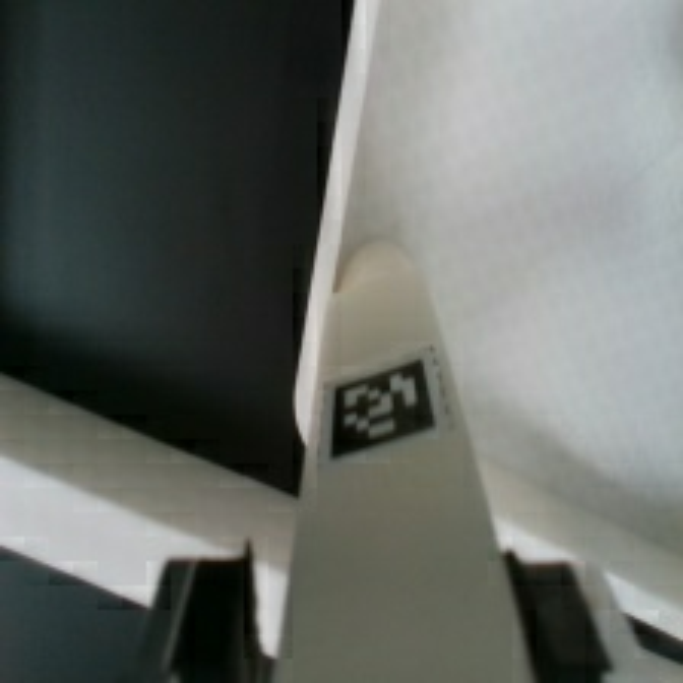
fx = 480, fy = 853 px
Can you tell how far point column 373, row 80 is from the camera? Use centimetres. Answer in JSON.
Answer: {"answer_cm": 16}
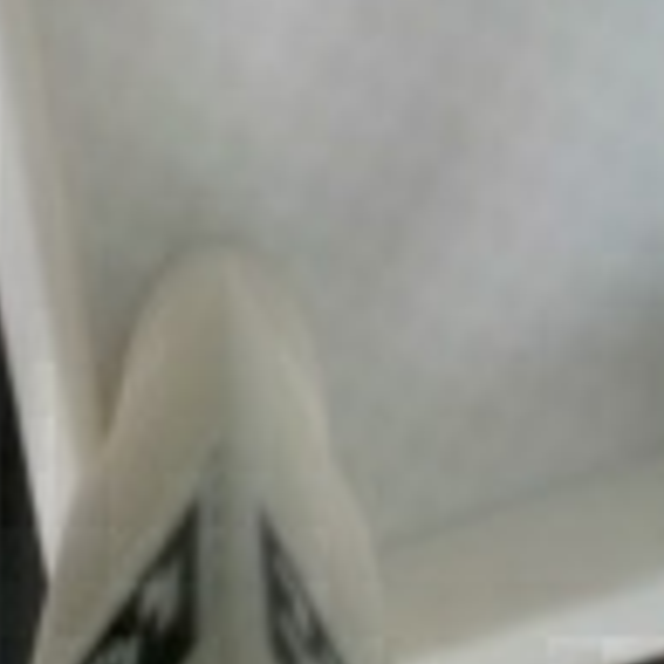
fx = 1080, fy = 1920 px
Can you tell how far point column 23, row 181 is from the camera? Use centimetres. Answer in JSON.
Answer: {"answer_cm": 16}
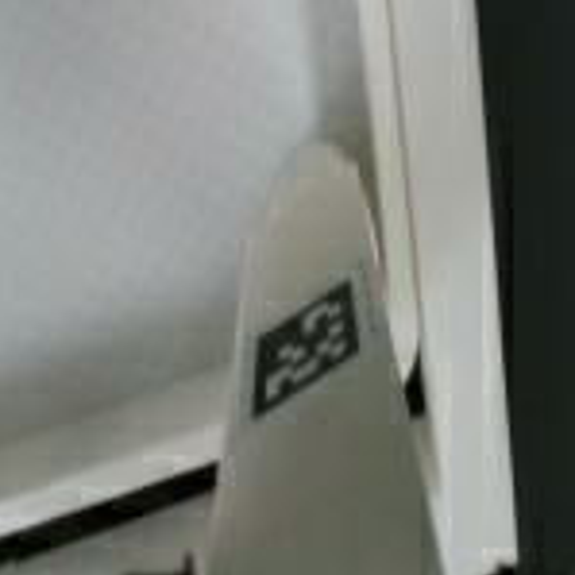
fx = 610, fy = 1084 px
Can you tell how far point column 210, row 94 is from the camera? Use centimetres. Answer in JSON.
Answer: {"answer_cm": 20}
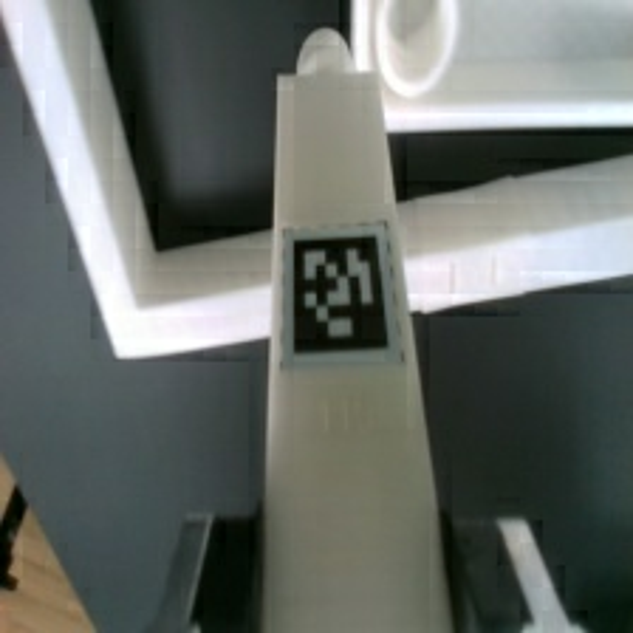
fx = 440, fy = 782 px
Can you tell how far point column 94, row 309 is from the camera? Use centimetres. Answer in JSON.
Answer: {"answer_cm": 28}
